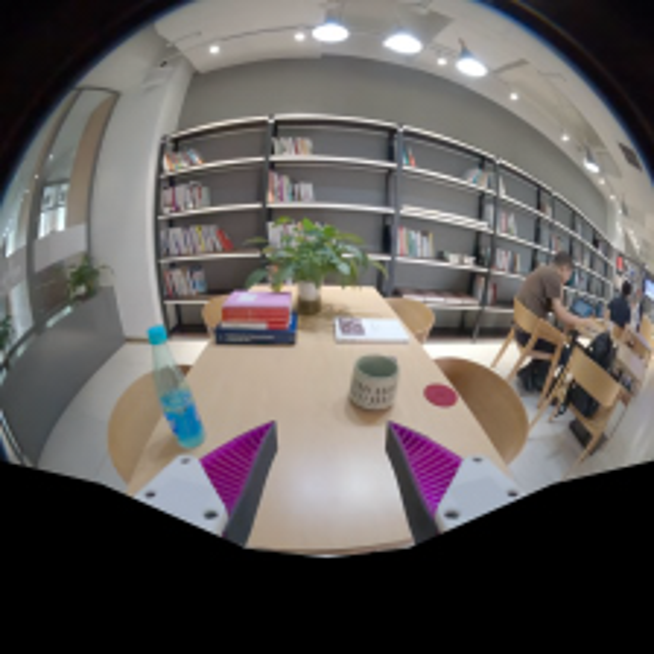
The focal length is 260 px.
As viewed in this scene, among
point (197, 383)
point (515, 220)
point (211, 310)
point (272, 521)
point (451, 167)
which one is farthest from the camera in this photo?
point (515, 220)

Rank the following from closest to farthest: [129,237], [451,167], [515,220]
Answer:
[129,237]
[451,167]
[515,220]

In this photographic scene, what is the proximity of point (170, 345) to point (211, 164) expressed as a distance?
1.727 meters

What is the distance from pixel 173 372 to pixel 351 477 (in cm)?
32.9

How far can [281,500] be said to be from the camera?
0.314 m

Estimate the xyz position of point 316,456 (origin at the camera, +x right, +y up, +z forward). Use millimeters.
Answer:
(-20, -226, 401)

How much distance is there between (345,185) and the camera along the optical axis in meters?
2.062

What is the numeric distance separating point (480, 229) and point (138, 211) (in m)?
3.197

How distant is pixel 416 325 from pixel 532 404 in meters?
1.376

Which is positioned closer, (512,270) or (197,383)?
(197,383)

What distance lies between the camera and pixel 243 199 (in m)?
2.041

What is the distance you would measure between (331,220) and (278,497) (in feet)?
7.355

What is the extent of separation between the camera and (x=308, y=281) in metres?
0.942

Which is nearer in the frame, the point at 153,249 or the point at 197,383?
the point at 197,383

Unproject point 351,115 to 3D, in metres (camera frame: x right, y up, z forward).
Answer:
(0.221, 1.985, 1.766)

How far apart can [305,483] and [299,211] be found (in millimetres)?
2222

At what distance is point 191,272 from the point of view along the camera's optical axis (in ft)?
7.127

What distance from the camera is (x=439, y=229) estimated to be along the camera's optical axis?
7.400ft

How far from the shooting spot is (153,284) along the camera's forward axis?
1.972 m

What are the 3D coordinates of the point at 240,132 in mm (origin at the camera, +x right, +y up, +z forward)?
(-816, 1804, 1750)

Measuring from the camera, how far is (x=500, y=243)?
2.292 metres

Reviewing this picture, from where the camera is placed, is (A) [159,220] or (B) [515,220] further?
(B) [515,220]

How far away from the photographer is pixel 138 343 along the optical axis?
2.183 metres
